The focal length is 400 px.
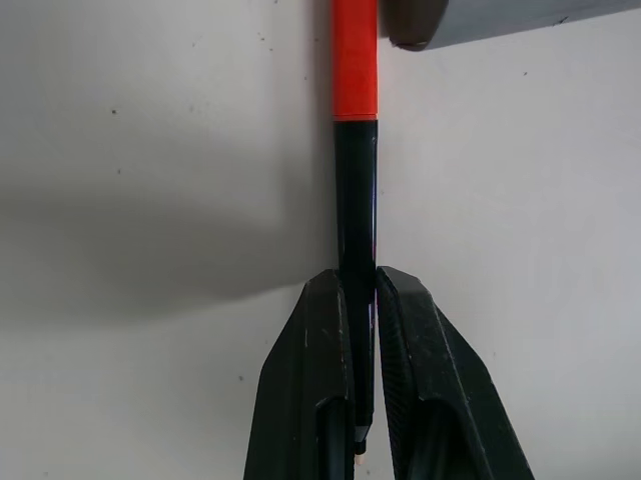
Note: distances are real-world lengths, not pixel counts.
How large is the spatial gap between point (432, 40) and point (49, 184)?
8.9cm

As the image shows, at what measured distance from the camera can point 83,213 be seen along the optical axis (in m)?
0.087

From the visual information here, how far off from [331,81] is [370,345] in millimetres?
67

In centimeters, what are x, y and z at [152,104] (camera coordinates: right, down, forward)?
(-3.6, -2.9, 8.3)

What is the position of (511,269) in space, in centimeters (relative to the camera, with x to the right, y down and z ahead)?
(5.9, 0.8, 12.2)

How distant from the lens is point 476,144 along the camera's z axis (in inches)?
4.09

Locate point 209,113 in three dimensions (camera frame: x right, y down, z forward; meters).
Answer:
(-0.024, -0.028, 0.086)

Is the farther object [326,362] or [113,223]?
[113,223]

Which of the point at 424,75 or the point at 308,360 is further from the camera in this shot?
the point at 424,75

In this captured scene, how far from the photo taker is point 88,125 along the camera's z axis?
0.267 feet

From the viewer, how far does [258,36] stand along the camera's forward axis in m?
0.084

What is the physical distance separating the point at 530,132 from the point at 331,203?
59mm

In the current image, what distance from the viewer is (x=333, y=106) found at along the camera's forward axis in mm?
90

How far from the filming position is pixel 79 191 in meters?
0.085

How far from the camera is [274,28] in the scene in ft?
0.278

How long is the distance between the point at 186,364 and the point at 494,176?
9.8cm

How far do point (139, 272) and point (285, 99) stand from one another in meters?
0.054

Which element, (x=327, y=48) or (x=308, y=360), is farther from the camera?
(x=327, y=48)

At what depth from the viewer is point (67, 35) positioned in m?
0.076

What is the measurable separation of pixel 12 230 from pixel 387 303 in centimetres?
8.3

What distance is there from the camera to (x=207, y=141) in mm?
88
